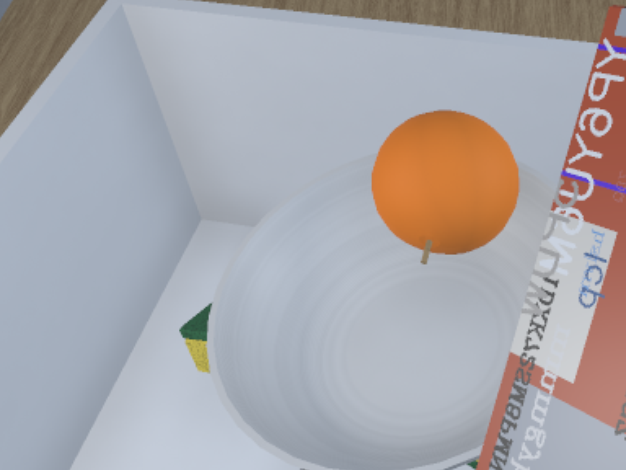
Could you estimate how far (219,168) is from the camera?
1.835 feet

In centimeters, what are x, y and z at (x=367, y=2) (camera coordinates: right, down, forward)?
(12.9, -56.2, 221.7)

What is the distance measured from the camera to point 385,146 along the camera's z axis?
0.39 meters

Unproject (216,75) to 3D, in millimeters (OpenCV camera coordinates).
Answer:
(-51, -84, 498)

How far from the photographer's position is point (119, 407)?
20.76 inches

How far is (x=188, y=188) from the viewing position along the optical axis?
0.58 meters

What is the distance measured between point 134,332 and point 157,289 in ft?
0.10

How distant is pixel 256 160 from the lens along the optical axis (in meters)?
0.54

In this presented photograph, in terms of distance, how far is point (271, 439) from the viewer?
14.24 inches

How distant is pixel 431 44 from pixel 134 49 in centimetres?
16.1

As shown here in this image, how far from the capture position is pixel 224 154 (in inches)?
21.54

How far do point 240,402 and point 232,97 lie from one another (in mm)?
190

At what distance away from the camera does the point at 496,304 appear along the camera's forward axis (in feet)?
1.35

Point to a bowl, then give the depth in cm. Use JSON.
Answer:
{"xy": [369, 332], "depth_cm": 42.3}
